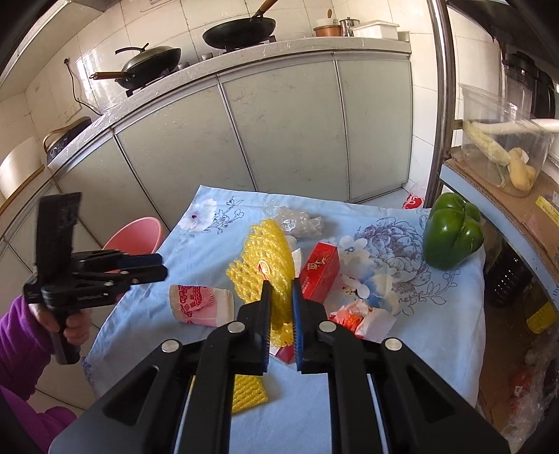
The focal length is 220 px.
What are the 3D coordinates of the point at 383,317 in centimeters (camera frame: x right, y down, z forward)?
(9.3, 7.9, 16.8)

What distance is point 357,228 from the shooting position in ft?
0.939

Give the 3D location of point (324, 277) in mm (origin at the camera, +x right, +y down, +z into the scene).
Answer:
(47, 50, 222)

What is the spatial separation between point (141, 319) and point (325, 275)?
27.3 cm

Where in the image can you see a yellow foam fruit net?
(266,258)

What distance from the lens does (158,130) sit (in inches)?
22.04

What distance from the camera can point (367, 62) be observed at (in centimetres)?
56.0

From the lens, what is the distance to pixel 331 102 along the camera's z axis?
2.132 ft

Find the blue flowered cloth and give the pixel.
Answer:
[437, 335]

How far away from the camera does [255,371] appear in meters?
0.065

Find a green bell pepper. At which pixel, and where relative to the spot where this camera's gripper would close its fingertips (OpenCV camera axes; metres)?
[452, 232], offset (0.179, -0.034, 0.042)

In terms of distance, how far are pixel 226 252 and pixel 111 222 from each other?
0.732 m

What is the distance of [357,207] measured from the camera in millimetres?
311

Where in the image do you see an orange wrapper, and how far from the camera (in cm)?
[353,314], 17.8 cm

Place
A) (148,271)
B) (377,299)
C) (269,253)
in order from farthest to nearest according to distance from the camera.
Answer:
(377,299)
(148,271)
(269,253)

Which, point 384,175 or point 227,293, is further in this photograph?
point 384,175

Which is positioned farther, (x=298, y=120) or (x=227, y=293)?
(x=298, y=120)

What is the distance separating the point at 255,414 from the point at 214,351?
16.8 centimetres

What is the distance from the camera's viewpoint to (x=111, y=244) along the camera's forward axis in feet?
1.394

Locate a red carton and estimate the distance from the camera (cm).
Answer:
(320, 272), 21.8 cm

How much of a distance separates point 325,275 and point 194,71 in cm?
64.6

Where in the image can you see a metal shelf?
[494,210]

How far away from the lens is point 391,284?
0.738ft
